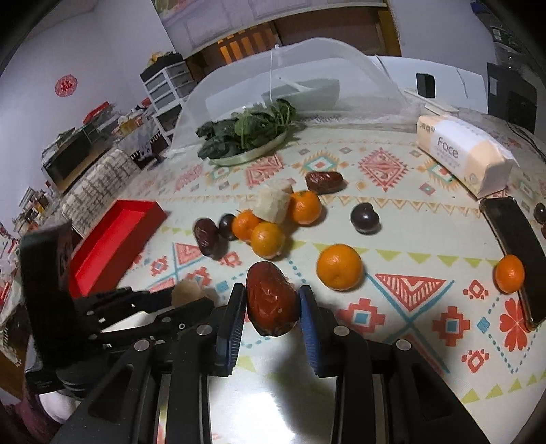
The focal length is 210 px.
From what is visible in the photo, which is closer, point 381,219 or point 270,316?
point 270,316

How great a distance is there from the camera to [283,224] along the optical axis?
22.8 centimetres

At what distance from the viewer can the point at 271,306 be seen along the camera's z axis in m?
0.100

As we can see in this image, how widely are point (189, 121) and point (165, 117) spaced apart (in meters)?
1.192

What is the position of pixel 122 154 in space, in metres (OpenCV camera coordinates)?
(-0.666, -0.366, 0.721)

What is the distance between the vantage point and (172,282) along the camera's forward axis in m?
0.223

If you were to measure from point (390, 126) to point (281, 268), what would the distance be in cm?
32.7

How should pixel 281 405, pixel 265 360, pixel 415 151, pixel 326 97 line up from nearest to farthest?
pixel 281 405, pixel 265 360, pixel 415 151, pixel 326 97

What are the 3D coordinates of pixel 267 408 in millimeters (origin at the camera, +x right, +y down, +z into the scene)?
(-2, 125, 113)

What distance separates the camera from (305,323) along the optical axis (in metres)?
0.092

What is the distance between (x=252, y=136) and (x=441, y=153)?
29.7 cm

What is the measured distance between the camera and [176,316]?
141 mm

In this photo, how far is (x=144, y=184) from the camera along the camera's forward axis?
1.649ft

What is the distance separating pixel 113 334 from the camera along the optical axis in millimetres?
101

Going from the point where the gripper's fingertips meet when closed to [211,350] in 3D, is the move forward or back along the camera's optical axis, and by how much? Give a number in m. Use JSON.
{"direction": "back", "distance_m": 0.058}

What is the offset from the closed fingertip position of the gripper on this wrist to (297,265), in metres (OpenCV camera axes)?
(0.024, -0.009, 0.060)

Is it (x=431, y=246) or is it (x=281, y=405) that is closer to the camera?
(x=281, y=405)

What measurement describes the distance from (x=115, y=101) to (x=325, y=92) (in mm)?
2067

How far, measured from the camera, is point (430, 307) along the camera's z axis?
0.395ft

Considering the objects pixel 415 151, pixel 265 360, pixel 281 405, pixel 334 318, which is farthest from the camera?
pixel 415 151

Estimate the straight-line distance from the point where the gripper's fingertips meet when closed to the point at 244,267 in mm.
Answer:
82

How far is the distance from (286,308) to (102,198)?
36.00 inches

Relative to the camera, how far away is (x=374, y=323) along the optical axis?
13.2 cm

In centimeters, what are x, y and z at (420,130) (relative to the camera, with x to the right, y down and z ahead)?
(21.8, -15.3, 21.7)

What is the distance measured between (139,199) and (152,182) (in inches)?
2.61

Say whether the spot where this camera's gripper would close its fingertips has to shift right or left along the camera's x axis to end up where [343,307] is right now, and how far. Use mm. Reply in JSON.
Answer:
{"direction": "right", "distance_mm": 56}

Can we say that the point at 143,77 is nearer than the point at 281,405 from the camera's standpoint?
No
